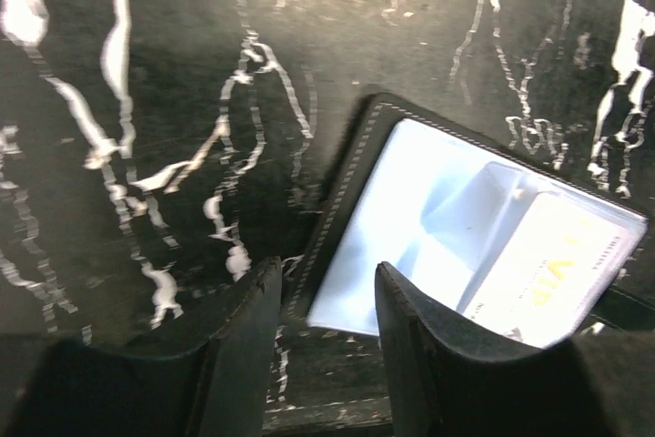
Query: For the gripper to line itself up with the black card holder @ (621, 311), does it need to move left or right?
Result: right
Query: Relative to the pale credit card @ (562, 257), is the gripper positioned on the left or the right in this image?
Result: left
